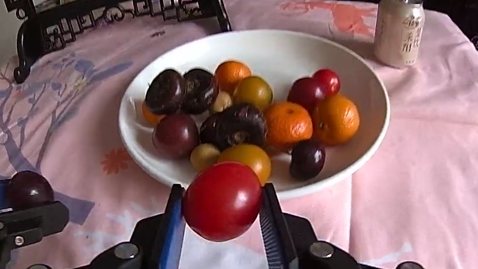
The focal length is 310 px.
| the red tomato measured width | 0.032 m. |
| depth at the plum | 0.139 m. |
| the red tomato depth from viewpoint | 0.107 m. |
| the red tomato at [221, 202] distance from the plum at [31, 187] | 0.109 m. |
